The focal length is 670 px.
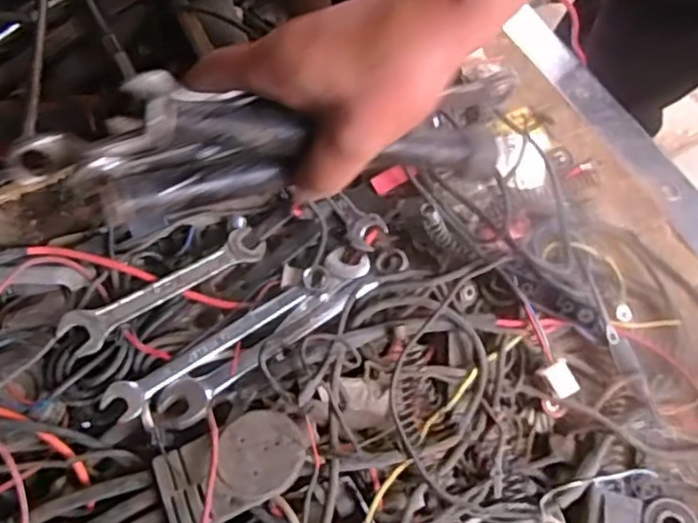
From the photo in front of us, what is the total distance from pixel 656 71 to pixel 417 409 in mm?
405

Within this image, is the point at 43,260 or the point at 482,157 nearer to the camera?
the point at 482,157

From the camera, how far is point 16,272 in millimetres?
419

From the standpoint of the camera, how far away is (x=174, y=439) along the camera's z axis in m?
0.393

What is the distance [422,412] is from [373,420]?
31 mm

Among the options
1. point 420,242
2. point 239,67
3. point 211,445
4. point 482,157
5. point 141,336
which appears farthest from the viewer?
point 420,242

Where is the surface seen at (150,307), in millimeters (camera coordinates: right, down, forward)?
(-128, 30, 422)

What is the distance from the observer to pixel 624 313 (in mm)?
492

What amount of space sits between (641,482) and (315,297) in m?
0.227

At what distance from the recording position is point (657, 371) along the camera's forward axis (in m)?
0.477

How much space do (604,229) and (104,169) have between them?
1.178ft

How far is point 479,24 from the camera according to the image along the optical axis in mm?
281

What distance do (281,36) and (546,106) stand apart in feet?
1.031

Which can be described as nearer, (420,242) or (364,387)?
(364,387)

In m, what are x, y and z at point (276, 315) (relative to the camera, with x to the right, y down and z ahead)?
(-0.047, 0.034, 0.433)

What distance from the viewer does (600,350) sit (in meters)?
0.480

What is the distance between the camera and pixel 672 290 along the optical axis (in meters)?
0.497

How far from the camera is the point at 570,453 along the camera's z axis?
1.464 ft

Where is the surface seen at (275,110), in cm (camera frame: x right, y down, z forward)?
(-3.4, -7.1, 30.8)

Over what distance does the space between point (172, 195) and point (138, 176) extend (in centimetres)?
2.0

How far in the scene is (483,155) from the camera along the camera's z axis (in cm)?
34.8

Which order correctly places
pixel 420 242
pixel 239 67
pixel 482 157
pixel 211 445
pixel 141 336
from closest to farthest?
1. pixel 239 67
2. pixel 482 157
3. pixel 211 445
4. pixel 141 336
5. pixel 420 242
